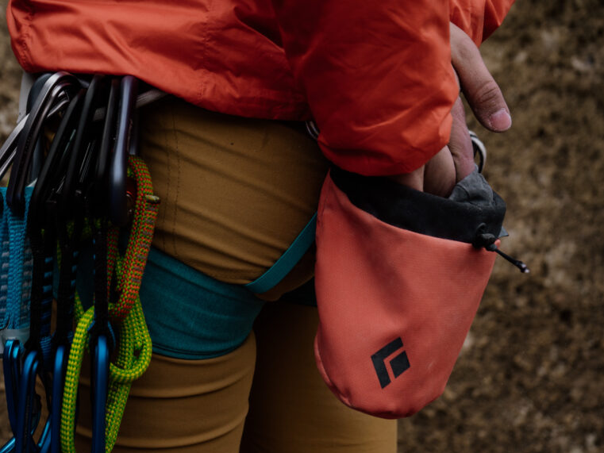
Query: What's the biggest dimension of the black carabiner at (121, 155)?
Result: about 9.5 cm
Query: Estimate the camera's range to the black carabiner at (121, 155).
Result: about 52.6 cm
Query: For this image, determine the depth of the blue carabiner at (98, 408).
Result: about 54.9 cm
